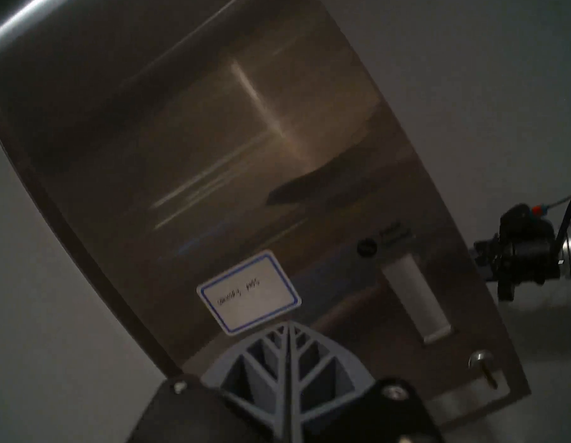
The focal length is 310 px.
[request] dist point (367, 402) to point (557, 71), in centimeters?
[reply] 60.5 centimeters
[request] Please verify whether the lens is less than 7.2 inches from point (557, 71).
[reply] No.
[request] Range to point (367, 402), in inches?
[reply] Looks like 2.8 inches.
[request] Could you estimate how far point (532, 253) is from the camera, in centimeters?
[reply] The camera is 35.5 centimeters from point (532, 253).
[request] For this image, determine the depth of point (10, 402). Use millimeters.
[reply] It's roughly 323 millimeters from the lens.
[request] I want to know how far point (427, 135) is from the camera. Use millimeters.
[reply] Roughly 590 millimeters from the viewpoint.
